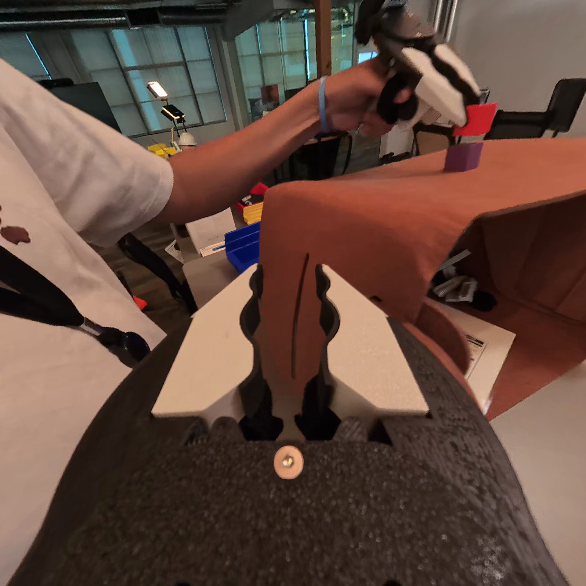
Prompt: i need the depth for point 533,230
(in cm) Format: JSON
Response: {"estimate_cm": 40.1}

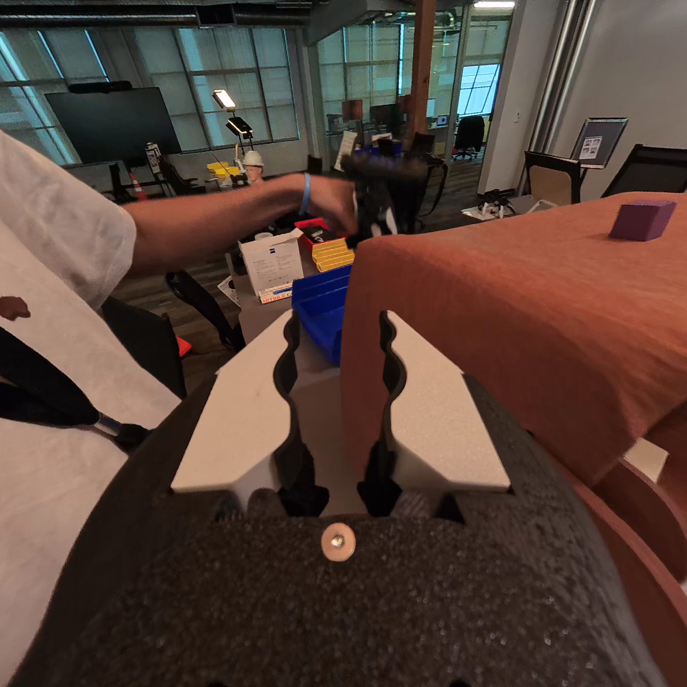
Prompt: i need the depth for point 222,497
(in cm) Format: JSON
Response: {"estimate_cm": 6.1}

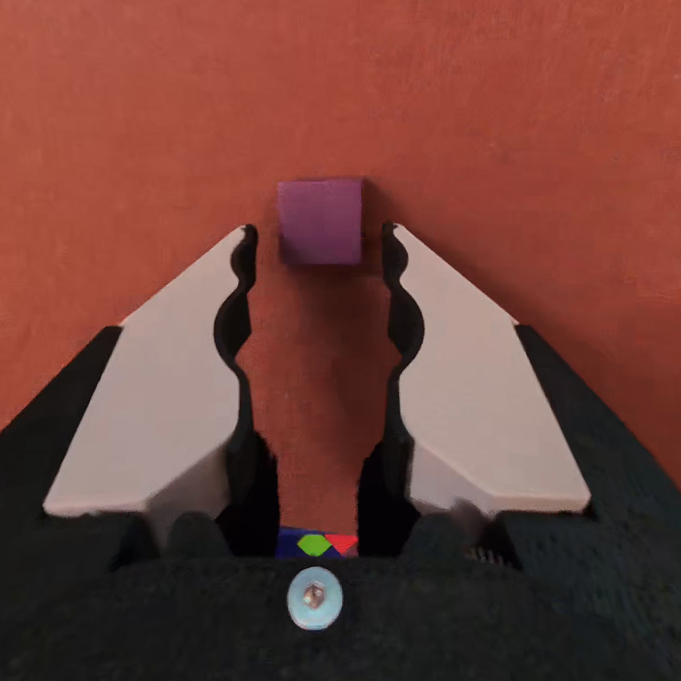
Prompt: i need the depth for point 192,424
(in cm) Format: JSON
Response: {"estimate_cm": 7.5}

